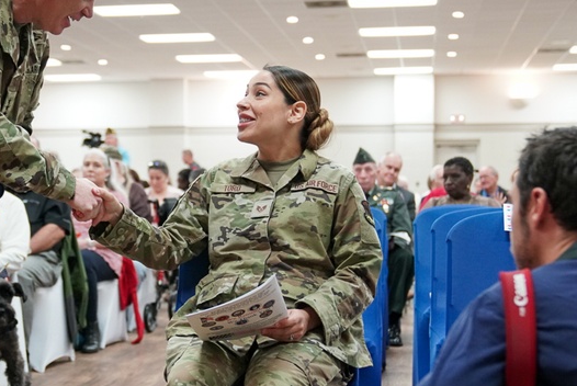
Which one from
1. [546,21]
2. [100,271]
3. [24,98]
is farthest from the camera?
[546,21]

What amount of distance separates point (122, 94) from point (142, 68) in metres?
2.22

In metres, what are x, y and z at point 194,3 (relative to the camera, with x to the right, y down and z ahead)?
(-1.21, -2.43, 12.60)

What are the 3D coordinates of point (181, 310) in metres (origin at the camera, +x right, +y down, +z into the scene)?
(-0.28, 0.31, 2.55)

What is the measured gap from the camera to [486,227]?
268 cm

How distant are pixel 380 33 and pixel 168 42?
331 centimetres

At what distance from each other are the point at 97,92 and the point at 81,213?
61.2 feet

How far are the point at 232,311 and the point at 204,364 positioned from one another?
0.24 meters

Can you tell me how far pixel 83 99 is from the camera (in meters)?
20.6

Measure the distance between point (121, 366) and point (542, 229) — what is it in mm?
4515

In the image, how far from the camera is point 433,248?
10.4 feet

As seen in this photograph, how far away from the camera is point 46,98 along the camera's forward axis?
2074cm

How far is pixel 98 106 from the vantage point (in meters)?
20.5

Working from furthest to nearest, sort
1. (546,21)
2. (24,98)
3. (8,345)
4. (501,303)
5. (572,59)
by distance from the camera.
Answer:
(572,59)
(546,21)
(8,345)
(24,98)
(501,303)

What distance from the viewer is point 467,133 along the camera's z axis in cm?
1987

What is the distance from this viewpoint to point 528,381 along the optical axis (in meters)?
1.26

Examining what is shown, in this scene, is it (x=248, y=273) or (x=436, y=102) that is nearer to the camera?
(x=248, y=273)

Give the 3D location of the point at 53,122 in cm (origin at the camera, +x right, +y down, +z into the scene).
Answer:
(-504, -152, 2065)

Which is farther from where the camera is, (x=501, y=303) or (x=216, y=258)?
(x=216, y=258)

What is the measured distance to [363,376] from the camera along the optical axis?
294 centimetres

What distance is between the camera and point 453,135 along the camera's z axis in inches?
786

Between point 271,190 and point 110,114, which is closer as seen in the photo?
point 271,190

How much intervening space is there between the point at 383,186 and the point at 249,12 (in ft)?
19.1
